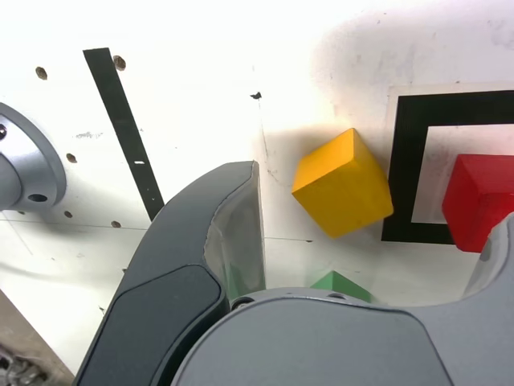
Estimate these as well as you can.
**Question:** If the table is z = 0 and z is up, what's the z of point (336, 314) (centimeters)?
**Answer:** 15

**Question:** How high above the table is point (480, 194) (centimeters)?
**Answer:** 4

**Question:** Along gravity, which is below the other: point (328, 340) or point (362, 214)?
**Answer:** point (362, 214)

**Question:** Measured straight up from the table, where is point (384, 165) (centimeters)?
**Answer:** 0

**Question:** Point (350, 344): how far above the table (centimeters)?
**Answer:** 15

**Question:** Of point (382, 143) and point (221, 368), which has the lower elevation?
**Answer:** point (382, 143)

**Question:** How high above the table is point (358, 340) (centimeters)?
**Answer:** 15

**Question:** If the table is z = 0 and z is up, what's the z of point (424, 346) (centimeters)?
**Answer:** 15

